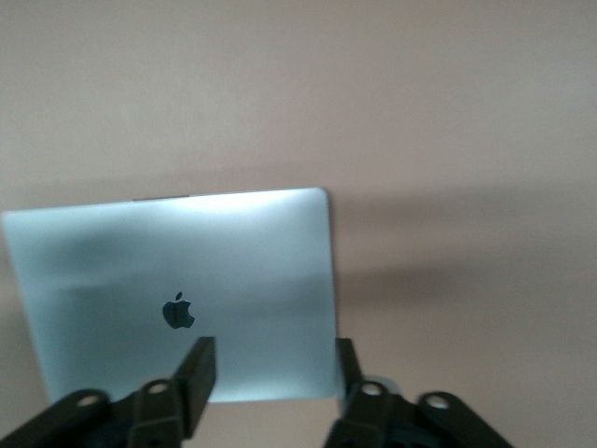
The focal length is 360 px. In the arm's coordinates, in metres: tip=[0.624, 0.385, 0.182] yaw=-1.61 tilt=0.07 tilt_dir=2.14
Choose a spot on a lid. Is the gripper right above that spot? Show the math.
Lid: at (186, 261)
Going straight down, the gripper lands at: (297, 260)
Offset right in the image ≈ -0.106 m
Offset up in the image ≈ -0.001 m
Image right, in the arm's axes = (cos(yaw), sin(yaw)) = (cos(-1.61), sin(-1.61)) = (-0.039, -0.999)
Image up, in the arm's axes = (-sin(yaw), cos(yaw)) = (0.999, -0.039)
Move = offset right · image right + offset up · image up = -0.106 · (-0.039, -0.999) + (-0.001) · (0.999, -0.039) = (0.003, 0.106) m
Goal = tip + move = (0.624, 0.385) + (0.003, 0.106) = (0.627, 0.491) m
Length of the move = √(0.003² + 0.106²) = 0.106 m
Lined up (within 0.02 m)? 0.106 ≥ 0.02, so no
